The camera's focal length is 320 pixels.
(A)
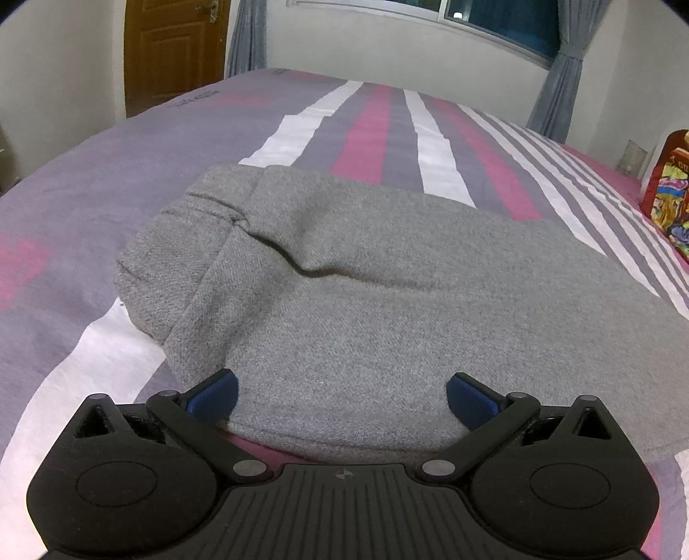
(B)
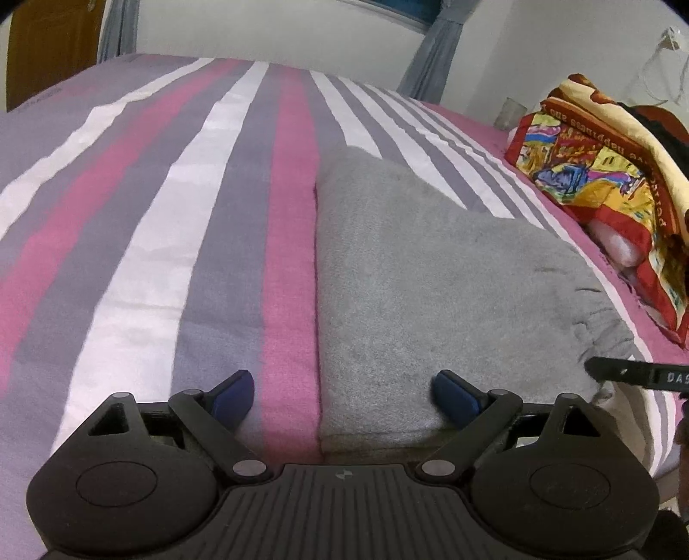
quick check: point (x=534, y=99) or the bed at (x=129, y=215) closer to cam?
bed at (x=129, y=215)
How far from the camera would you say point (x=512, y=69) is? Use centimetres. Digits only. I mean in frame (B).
135.4
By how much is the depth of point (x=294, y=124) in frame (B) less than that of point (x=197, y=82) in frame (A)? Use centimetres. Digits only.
107.1
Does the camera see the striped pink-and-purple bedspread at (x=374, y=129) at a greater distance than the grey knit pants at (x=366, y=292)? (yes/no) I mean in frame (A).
Yes.
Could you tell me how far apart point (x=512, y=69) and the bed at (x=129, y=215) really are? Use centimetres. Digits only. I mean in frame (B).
210.7
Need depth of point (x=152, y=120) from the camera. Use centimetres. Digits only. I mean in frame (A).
39.9
